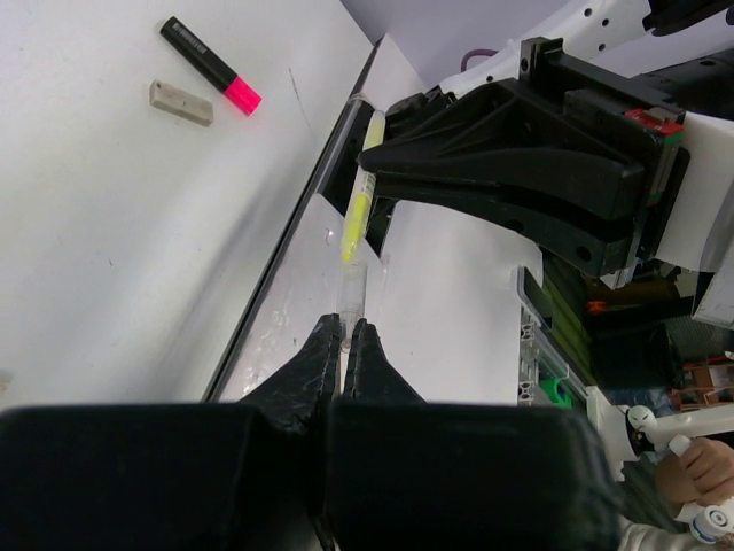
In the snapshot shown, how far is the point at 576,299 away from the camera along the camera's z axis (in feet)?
13.468

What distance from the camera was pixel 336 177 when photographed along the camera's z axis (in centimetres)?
53.3

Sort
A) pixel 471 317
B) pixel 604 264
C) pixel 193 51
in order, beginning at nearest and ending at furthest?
pixel 604 264
pixel 193 51
pixel 471 317

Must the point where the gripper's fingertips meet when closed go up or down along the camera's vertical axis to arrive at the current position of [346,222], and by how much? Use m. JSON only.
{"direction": "up", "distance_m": 0.041}

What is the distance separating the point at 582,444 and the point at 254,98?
1.585 ft

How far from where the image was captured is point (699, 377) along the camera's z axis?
371.3 cm

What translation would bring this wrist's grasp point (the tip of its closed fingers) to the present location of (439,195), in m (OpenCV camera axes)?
(0.040, -0.056, 0.061)

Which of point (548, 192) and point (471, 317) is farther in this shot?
point (471, 317)

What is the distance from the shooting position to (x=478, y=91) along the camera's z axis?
8.68 inches

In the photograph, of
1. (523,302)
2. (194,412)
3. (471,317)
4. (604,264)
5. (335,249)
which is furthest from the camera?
(523,302)

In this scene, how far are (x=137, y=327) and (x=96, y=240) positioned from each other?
69mm

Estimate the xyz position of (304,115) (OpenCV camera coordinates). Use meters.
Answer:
(-0.074, -0.194, 0.533)

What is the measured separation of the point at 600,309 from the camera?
13.710 ft

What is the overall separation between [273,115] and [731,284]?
0.454 m

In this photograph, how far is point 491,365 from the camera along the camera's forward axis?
730mm

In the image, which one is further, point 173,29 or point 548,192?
point 173,29

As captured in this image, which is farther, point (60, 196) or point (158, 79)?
point (158, 79)

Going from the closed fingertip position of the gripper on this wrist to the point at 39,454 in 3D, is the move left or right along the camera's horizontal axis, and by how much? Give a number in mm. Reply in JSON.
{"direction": "left", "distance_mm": 17}

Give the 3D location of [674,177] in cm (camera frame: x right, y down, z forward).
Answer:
(11.1, -3.7, 16.0)

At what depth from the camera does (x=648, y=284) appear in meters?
4.114

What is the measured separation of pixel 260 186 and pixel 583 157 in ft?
1.136

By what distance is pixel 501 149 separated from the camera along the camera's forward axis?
0.186m

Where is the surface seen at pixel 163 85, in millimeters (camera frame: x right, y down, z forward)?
(-175, -167, 384)

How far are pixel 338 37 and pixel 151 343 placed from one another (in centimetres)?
51.0

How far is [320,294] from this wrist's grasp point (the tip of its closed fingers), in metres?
0.323

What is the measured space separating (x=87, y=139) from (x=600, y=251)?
352 mm

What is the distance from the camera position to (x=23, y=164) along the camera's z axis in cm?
29.7
